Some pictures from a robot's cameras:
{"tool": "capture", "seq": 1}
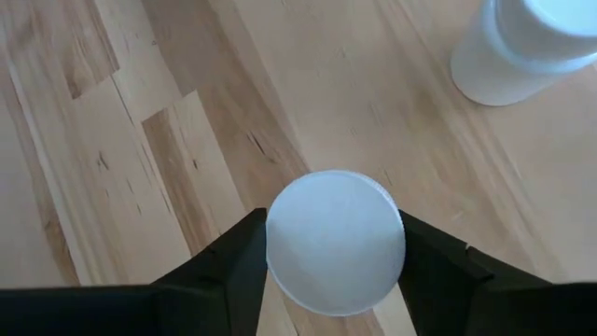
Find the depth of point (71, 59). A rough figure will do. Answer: roughly 21 cm
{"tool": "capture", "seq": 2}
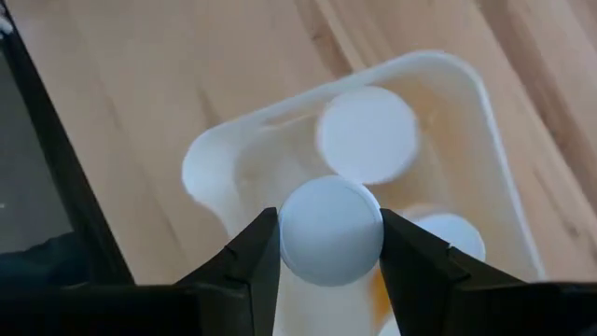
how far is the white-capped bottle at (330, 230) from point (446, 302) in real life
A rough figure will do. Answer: roughly 4 cm
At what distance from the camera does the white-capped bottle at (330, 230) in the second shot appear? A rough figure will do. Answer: roughly 9 cm
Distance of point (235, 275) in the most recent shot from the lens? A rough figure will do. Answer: roughly 6 cm
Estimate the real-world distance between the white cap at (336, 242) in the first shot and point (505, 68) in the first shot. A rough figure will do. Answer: roughly 8 cm
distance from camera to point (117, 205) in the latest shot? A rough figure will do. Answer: roughly 24 cm
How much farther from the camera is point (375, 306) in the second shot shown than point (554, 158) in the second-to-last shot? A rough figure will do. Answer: 7 cm
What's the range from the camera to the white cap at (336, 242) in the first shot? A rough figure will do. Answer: roughly 9 cm
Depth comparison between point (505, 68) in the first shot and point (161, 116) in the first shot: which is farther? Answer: point (161, 116) in the first shot
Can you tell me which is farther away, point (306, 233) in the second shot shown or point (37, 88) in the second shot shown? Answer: point (37, 88) in the second shot shown
